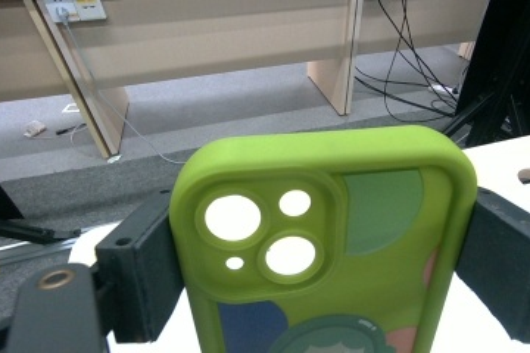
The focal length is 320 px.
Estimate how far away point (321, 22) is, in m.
1.412
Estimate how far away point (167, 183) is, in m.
1.364
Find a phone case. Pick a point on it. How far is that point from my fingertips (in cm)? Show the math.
Where the fingertips would meet: at (322, 195), depth ≈ 11.2 cm
Phone case: at (318, 216), depth ≈ 7.0 cm
Forward = object depth - fingertip depth = 7.0 - 11.2 = -4.2 cm
Right of the fingertips ≈ -0.5 cm
Down from the fingertips ≈ 0.2 cm
Straight-line distance = √(forward² + right² + down²) = √((-4.2)² + (-0.5)² + 0.2²) = 4.2 cm
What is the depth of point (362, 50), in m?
1.542
